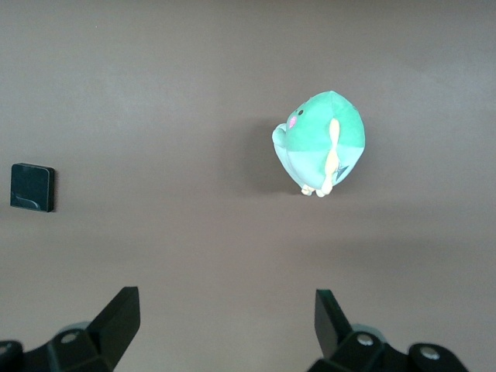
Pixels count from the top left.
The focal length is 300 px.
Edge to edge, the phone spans 7.8 cm.
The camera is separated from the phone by 55.5 cm.
